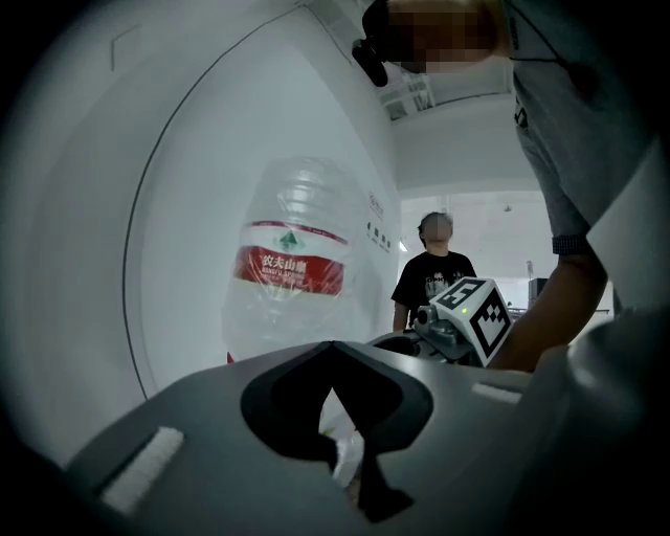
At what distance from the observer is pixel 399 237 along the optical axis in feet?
4.90

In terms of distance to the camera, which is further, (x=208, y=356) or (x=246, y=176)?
(x=246, y=176)

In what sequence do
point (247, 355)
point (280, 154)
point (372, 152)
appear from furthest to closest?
point (372, 152) → point (280, 154) → point (247, 355)

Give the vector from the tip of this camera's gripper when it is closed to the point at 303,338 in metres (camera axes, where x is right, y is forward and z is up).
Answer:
(-0.057, 0.124, -0.058)

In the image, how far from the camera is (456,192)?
1.25 meters

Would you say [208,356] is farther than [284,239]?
Yes

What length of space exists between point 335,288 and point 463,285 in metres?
0.19

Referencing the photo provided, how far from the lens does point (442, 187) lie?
4.196ft

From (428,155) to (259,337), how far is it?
2087 mm

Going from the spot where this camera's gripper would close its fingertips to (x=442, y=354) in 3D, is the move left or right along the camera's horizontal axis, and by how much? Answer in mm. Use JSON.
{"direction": "right", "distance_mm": 100}

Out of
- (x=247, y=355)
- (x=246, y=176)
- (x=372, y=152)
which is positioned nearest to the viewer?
(x=247, y=355)

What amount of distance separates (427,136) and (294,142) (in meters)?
1.88

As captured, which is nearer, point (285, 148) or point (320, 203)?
point (320, 203)

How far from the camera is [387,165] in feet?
4.18

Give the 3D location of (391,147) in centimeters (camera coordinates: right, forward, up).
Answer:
(61.7, 141.5, 131.3)

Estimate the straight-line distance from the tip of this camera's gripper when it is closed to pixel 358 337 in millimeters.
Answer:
879

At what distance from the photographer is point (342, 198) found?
0.28 meters

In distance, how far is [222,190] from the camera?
31.3cm

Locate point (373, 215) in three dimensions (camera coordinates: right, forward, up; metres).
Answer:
(0.259, 1.002, 0.350)

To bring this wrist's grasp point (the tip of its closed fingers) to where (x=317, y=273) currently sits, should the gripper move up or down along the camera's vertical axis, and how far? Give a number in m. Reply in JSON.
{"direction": "up", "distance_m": 0.044}

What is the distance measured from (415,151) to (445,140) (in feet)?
1.22

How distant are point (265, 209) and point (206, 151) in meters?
0.26

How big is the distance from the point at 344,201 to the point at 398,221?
1.37 metres

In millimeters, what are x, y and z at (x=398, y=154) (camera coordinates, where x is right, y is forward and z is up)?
(767, 1574, 1358)

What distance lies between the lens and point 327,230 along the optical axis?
250 mm

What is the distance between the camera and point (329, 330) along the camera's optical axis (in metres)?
0.27

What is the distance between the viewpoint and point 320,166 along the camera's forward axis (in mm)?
259
